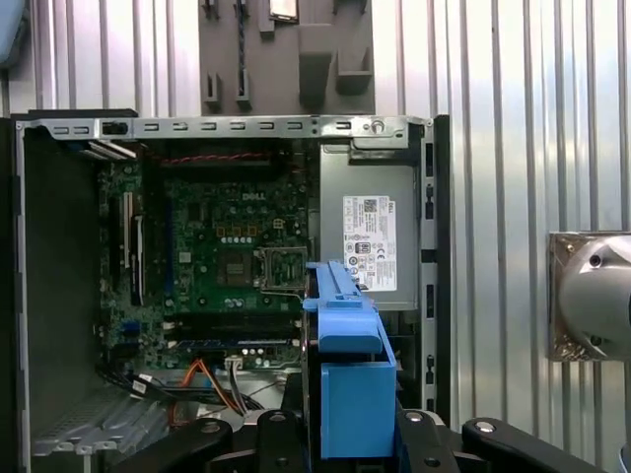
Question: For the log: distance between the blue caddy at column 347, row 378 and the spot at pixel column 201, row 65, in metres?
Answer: It comes to 0.458 meters.

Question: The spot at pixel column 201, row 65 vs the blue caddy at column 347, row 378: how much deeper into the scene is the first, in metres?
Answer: 0.357 meters more distance.

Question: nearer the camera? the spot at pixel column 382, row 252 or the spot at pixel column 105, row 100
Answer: The nearer one is the spot at pixel column 382, row 252.

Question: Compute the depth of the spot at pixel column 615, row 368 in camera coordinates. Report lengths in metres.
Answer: The depth is 0.487 meters.

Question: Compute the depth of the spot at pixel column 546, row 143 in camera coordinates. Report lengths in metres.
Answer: Somewhere near 0.483 meters.

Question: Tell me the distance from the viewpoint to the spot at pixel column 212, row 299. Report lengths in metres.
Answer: The depth is 0.457 meters.

